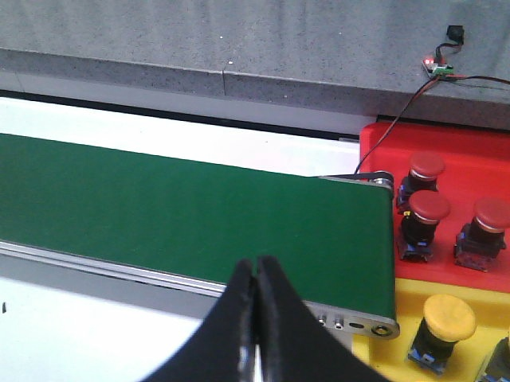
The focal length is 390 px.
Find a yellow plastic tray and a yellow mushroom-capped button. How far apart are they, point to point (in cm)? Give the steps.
Yellow plastic tray: at (386, 356), depth ~ 35.5 cm
Yellow mushroom-capped button: at (450, 318), depth ~ 29.9 cm
Difference in the image plane ~ 6.0 cm
Depth difference = 35.5 - 29.9 = 5.6 cm
Total distance = sqrt(difference in the image plane**2 + depth difference**2) = sqrt(6.0**2 + 5.6**2) = 8.2 cm
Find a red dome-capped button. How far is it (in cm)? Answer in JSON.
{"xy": [429, 204], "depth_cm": 38.4}
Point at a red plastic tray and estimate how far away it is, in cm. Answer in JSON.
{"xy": [475, 155], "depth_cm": 54.1}
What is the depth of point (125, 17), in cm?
68.7
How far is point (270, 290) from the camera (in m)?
0.091
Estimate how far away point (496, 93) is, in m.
0.495
